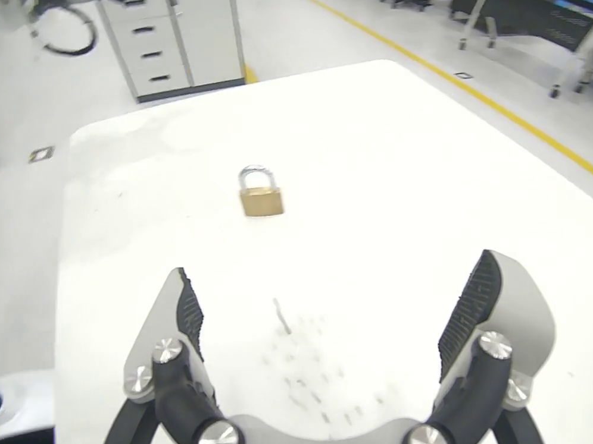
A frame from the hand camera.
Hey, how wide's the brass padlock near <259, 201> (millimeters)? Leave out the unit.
40
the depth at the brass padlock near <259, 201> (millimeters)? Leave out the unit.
299
